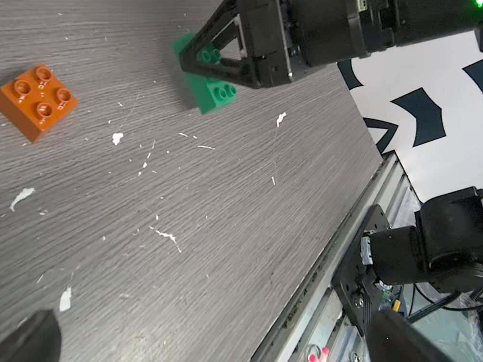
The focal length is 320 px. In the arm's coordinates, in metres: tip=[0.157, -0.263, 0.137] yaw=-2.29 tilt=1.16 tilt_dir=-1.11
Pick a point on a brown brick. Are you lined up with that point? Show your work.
Brown brick: at (35, 102)
Spot straight below the gripper: (56, 340)
Gap right in the picture ≈ -0.048 m
Gap up in the picture ≈ 0.114 m
Picture right, in the arm's axes = (cos(yaw), sin(yaw)) = (cos(-2.29), sin(-2.29)) = (-0.659, -0.752)
Picture up, in the arm's axes = (-sin(yaw), cos(yaw)) = (0.752, -0.659)
Move = gap right · picture right + gap up · picture up = -0.048 · (-0.659, -0.752) + 0.114 · (0.752, -0.659) = (0.117, -0.039) m
Target = tip + move = (0.157, -0.263) + (0.117, -0.039) = (0.274, -0.302) m
Distance to move = √(0.117² + (-0.039)²) = 0.123 m
Lined up (within 0.02 m)? 0.123 ≥ 0.02, so no
